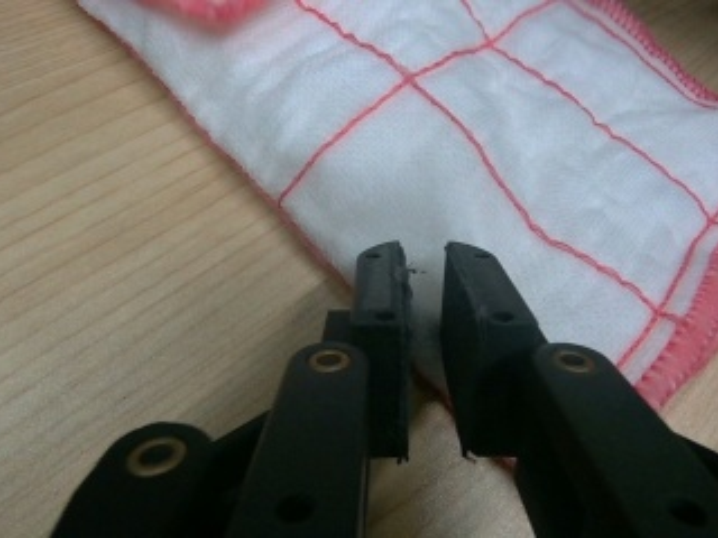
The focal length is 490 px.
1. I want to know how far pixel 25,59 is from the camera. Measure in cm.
13.6 cm
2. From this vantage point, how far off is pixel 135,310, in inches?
4.3 in
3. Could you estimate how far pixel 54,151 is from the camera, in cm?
12.4 cm
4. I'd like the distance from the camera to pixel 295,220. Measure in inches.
4.8 in
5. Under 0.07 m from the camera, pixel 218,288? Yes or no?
no
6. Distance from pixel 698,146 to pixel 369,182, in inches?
4.2 in
